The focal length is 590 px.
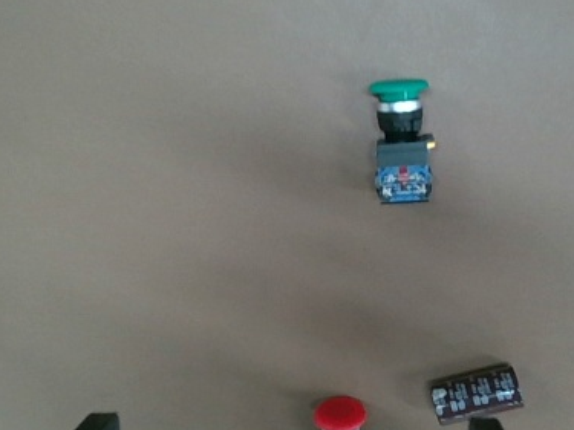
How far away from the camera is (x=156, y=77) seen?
0.42 meters

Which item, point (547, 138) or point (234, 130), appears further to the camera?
point (234, 130)

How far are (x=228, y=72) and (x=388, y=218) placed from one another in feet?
0.49

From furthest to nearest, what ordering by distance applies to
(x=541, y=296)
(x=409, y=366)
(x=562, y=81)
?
(x=409, y=366), (x=541, y=296), (x=562, y=81)

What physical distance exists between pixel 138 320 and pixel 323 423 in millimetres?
161

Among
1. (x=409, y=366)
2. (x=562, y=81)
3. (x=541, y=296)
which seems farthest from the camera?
(x=409, y=366)

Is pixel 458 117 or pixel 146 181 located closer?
pixel 458 117

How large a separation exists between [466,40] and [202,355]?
0.30m

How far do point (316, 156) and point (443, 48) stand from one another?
4.40 inches

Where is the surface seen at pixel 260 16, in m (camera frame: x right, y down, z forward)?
(-0.017, -0.133, 0.398)

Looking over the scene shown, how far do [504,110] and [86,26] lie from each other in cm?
29.1

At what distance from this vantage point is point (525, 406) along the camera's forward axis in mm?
427

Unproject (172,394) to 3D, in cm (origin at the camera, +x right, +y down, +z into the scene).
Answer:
(-9.0, 14.1, 47.5)

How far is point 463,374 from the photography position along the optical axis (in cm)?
42.9

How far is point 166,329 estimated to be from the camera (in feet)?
1.52

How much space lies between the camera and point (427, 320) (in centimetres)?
42.5

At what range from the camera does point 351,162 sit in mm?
409

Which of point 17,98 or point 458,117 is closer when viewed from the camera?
point 458,117

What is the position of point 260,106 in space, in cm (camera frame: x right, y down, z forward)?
(-1.7, -7.5, 41.2)

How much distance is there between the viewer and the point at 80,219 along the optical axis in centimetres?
45.4

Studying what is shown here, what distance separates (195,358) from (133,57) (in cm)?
22.8

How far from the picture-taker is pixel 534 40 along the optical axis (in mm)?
371

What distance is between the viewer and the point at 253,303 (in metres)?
0.45
